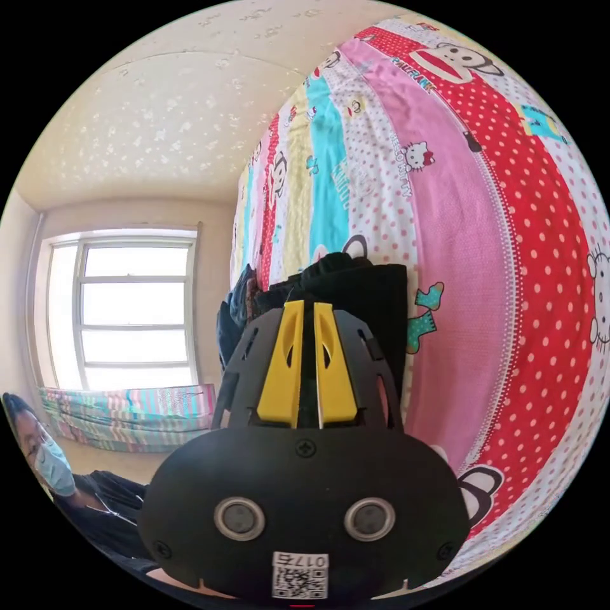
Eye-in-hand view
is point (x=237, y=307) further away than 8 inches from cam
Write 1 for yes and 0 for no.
1
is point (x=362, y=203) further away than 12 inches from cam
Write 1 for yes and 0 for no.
0
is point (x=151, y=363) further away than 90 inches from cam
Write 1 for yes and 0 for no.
0
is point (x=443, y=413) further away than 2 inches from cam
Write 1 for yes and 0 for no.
1
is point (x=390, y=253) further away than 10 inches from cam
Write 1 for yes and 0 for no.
0
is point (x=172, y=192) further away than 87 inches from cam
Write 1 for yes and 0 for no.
0
